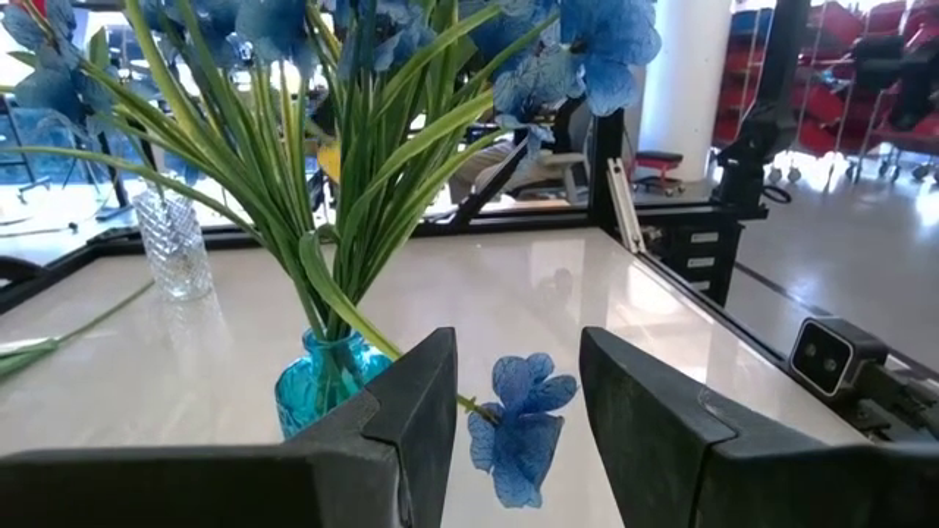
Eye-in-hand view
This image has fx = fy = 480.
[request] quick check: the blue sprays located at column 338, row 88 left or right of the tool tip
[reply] left
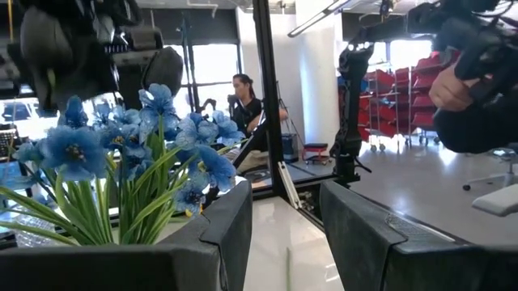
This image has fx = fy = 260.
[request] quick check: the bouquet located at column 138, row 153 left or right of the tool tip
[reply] left
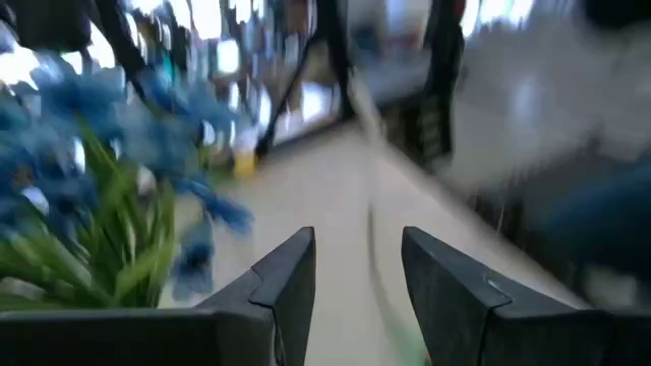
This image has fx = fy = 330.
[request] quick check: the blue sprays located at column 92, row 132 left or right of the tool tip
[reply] left
